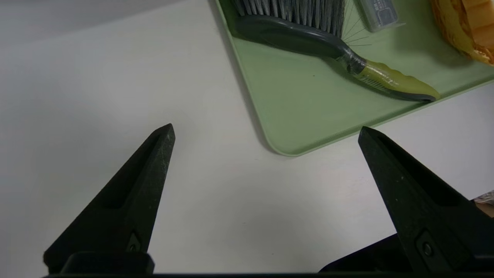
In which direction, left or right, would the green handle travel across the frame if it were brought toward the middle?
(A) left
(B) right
A
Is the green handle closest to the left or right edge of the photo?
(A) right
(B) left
A
